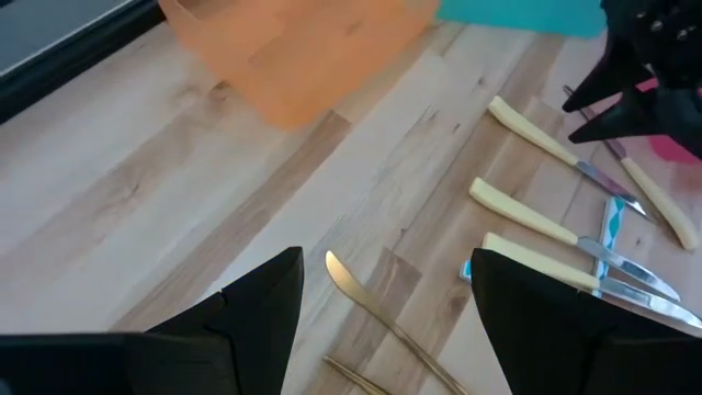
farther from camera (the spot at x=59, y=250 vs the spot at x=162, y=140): spot at x=162, y=140
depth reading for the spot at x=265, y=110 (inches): 13.4
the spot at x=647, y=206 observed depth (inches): 14.7
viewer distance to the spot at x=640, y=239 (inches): 13.9
